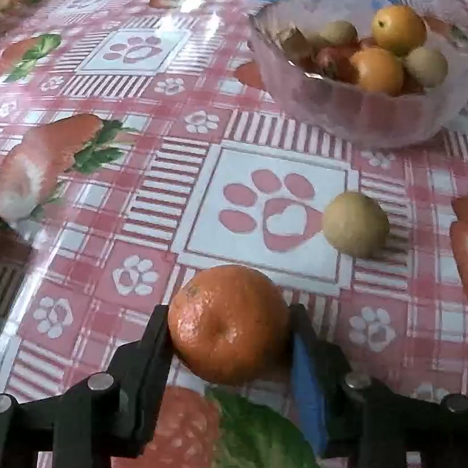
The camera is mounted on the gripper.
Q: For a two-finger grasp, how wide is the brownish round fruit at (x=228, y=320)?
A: About 1.4 in.
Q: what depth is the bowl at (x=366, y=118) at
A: About 5.6 in.
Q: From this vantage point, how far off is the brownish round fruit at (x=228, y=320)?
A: About 3.9 in.
